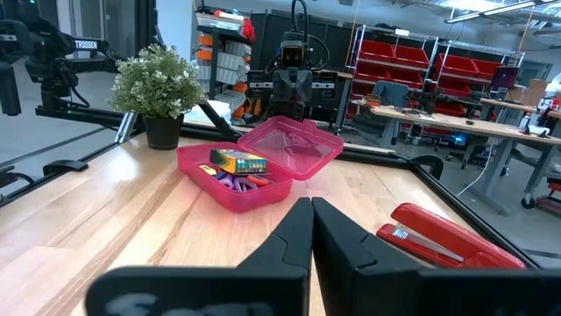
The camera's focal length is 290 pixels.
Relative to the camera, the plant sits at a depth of 21.7 in.
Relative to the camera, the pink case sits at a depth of 24.2 in.
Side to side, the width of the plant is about 6.3 in.
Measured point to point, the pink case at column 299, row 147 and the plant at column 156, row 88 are 12.3 in apart.
